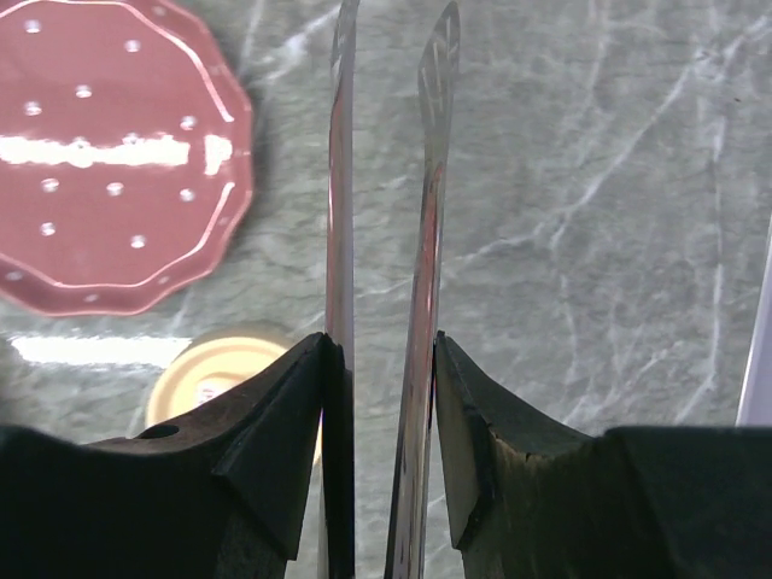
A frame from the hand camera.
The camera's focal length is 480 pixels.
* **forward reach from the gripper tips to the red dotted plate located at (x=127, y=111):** 17.3 cm
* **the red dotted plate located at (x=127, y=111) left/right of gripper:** Left
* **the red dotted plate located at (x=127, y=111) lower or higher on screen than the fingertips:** Higher
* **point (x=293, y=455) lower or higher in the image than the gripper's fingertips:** Lower
